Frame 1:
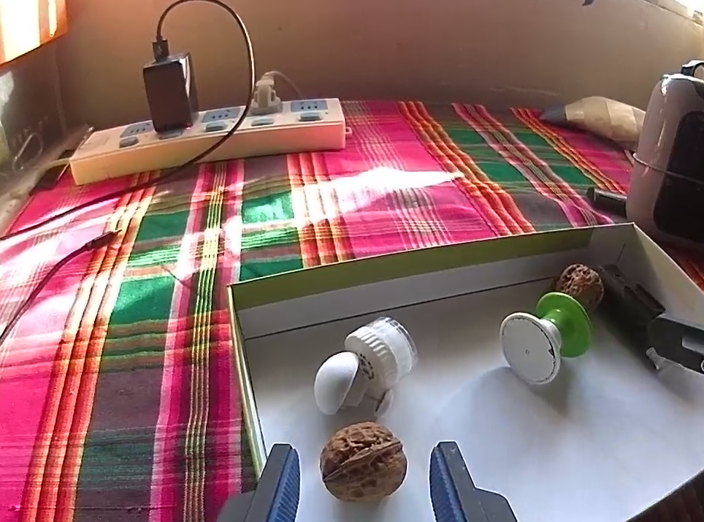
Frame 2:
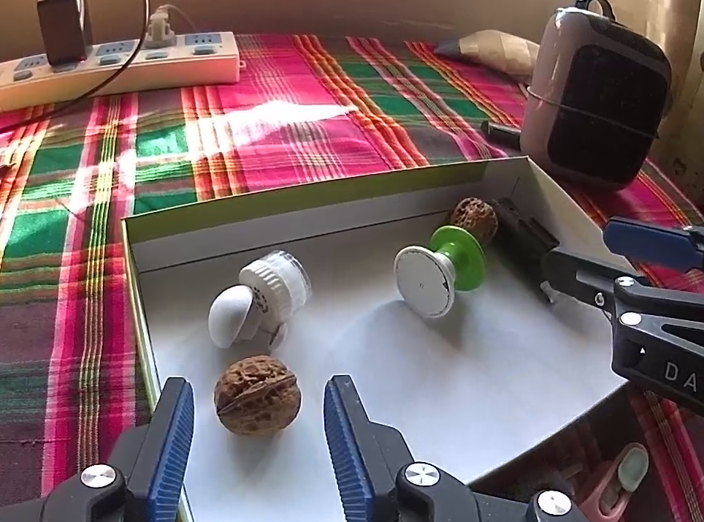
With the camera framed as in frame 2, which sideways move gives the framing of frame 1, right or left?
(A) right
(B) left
(B)
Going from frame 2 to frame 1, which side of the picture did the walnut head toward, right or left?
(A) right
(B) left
(A)
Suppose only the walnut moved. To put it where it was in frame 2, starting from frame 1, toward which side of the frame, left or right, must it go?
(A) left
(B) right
(A)
